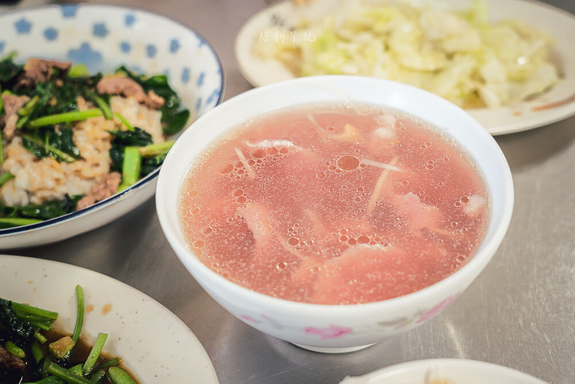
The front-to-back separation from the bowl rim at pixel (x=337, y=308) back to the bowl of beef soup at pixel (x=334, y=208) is 2 inches.
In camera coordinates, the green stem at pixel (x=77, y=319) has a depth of 13 inches.
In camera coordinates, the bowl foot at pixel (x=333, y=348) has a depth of 12 inches.
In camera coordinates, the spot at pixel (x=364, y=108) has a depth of 14 inches.
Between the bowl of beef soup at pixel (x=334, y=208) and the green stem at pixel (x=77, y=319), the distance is 5 inches.
